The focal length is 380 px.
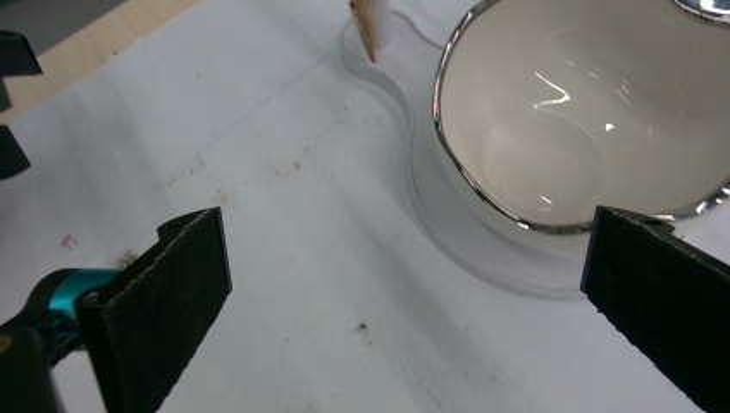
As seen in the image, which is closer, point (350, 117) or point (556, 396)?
point (556, 396)

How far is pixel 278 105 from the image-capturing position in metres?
0.278

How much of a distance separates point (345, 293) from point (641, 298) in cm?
16.3

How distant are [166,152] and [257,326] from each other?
14.8cm

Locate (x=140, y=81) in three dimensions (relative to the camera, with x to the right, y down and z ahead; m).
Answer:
(-0.183, -0.101, 0.302)

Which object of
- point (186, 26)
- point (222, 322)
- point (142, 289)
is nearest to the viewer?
point (142, 289)

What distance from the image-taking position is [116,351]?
0.184 ft

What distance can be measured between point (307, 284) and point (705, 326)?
0.618 feet

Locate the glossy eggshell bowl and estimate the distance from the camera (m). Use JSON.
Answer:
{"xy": [553, 95], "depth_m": 0.219}

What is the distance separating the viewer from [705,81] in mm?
152

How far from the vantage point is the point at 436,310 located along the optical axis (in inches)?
8.37

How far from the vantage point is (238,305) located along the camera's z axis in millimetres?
225

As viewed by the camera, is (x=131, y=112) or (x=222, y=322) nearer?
(x=222, y=322)

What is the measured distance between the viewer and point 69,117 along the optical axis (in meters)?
0.296

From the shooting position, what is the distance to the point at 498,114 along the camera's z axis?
0.227 metres

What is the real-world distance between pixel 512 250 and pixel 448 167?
6.8cm

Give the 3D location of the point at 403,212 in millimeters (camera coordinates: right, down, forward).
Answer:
(25, 4, 236)

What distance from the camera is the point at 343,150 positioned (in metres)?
0.258
